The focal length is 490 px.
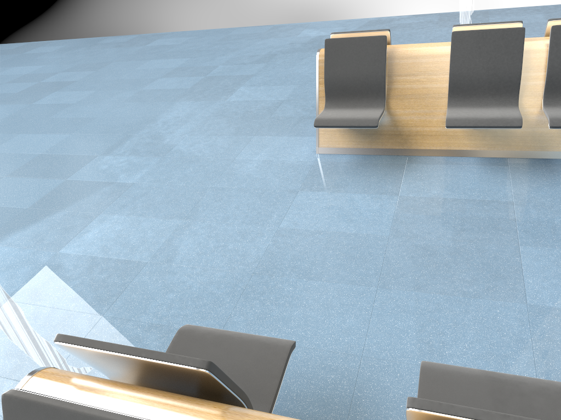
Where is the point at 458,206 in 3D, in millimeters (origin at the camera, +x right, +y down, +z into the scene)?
(1183, -20, 3222)

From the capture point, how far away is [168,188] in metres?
3.99

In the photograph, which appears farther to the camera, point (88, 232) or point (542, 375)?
point (88, 232)

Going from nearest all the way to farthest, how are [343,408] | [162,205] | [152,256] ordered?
[343,408] < [152,256] < [162,205]

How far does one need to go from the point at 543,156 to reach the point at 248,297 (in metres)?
2.47

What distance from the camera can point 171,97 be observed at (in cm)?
610

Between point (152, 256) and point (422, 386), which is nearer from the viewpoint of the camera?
point (422, 386)

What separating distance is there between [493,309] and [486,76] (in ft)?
6.30

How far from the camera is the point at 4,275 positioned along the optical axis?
324 centimetres

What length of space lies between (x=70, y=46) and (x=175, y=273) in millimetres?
8677

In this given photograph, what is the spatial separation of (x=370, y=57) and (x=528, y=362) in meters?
2.54

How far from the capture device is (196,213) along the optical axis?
3.59 metres

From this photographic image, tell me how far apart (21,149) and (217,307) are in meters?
3.73

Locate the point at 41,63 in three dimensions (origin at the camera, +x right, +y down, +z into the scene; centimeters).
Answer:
(-438, -268, 889)

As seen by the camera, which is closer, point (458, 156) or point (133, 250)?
point (133, 250)

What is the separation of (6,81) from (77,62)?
3.92ft

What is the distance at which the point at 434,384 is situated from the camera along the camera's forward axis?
5.35 feet

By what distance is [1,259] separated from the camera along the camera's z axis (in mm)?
3409

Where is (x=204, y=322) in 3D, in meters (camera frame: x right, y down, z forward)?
(-0.41, 0.60, 2.61)

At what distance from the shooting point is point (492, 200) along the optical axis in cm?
323

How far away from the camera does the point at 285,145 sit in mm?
4425

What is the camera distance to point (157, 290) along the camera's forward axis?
289 centimetres

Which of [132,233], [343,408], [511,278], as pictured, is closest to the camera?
[343,408]
